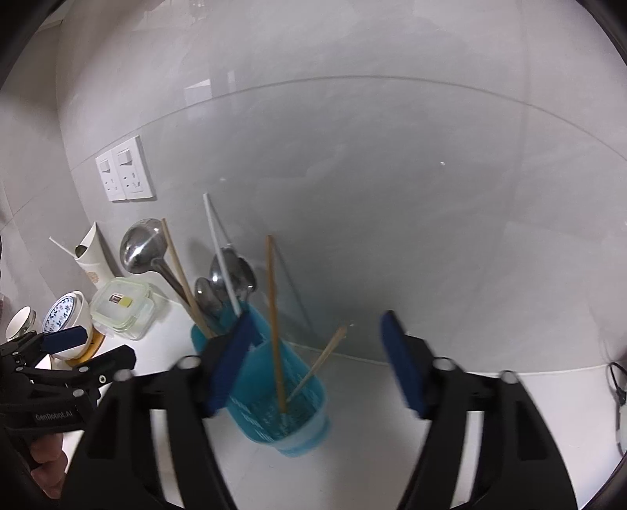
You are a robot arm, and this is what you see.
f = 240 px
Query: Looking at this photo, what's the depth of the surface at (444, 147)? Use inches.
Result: 5.4in
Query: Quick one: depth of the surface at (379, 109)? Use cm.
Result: 13.7cm
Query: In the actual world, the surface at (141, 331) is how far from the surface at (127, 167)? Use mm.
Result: 304mm
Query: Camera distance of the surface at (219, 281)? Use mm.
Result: 250mm
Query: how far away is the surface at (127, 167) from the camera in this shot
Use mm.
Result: 234mm
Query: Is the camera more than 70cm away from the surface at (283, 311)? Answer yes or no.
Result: No
